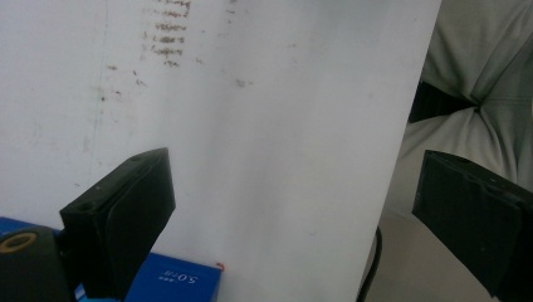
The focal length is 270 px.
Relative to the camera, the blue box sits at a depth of 9.9 in.
